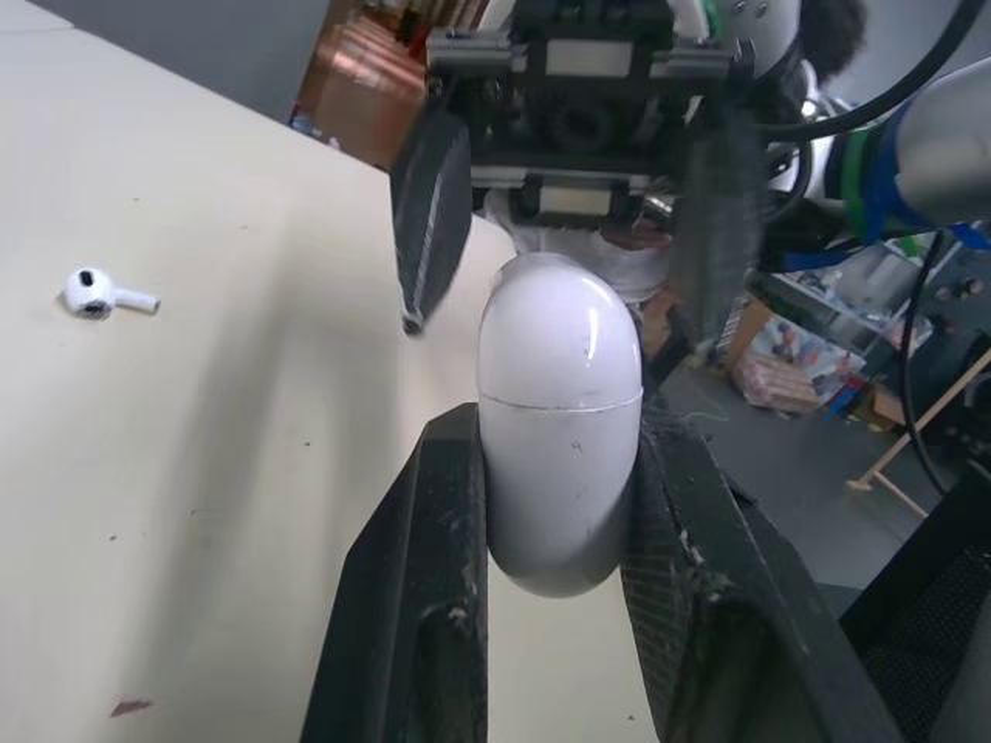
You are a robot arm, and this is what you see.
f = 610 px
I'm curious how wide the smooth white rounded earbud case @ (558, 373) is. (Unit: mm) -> 19 mm
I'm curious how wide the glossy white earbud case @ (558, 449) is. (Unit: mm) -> 19 mm
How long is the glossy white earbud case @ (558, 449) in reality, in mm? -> 43 mm
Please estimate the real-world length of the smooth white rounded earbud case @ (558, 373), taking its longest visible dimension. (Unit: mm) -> 44 mm
